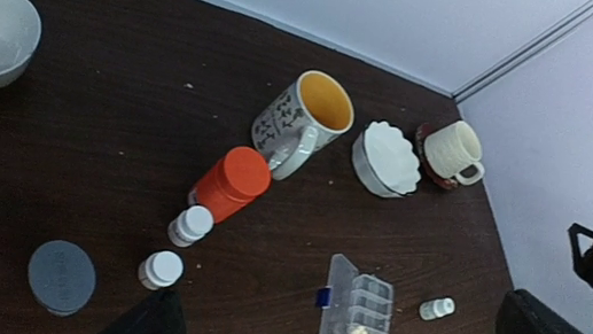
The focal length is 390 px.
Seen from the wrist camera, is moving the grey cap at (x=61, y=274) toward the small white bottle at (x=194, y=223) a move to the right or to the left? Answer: Right.
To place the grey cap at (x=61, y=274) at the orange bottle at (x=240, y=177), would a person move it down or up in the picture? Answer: Up.
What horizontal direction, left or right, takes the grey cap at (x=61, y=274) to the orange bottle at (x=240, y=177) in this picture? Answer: Right.
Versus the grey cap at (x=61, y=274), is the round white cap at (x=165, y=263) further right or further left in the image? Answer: Right.
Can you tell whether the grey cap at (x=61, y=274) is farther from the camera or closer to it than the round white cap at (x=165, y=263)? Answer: Closer.
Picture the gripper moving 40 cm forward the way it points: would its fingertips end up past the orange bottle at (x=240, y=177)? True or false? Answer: True.
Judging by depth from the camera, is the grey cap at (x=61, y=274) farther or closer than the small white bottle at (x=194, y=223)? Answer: Closer.
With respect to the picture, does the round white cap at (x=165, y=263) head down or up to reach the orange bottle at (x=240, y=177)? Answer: Up.
